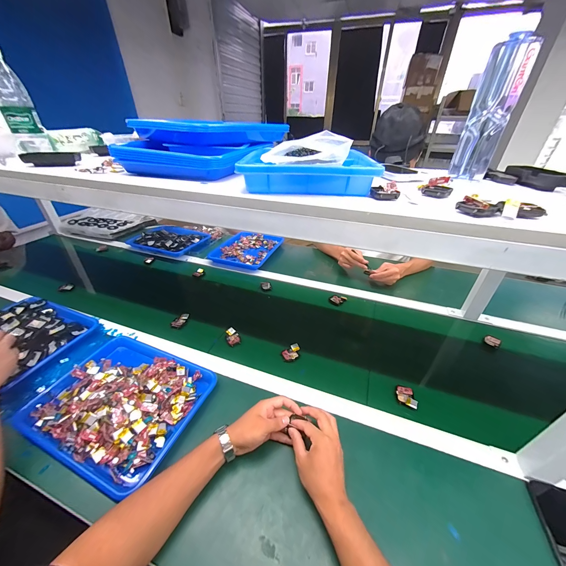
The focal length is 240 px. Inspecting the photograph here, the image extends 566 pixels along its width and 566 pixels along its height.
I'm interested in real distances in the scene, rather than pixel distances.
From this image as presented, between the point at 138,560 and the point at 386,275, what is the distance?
840 millimetres

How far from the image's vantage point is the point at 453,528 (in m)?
0.37

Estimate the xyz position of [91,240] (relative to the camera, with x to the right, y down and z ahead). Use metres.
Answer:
(-0.957, -0.212, 1.217)

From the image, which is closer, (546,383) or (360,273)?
(546,383)

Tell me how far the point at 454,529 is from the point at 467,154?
2.050ft

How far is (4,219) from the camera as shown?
1228mm

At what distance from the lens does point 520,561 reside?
1.100 feet

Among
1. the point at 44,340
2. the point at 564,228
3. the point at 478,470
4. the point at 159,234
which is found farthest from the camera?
the point at 159,234

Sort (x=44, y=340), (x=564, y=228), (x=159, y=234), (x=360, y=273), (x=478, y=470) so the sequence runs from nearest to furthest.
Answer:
1. (x=564, y=228)
2. (x=478, y=470)
3. (x=44, y=340)
4. (x=360, y=273)
5. (x=159, y=234)

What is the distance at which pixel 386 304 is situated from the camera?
815mm

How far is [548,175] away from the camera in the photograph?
39.9cm

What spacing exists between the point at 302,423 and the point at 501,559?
0.32m

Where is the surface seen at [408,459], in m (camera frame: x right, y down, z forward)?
(0.227, 0.318, 0.439)

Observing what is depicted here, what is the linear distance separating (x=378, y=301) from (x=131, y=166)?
769 millimetres

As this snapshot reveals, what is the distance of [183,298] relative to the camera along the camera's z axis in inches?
63.96

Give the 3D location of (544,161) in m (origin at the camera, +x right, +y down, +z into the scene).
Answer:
(0.488, -0.228, 0.454)

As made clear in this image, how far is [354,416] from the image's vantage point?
0.50 metres

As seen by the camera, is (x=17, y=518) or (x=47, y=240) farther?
(x=47, y=240)

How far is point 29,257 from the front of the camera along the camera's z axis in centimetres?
123.5

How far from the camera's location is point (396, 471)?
429 mm

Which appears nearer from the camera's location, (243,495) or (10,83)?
(243,495)

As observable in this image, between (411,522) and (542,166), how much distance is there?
66.2cm

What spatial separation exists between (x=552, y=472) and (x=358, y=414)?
29.7 cm
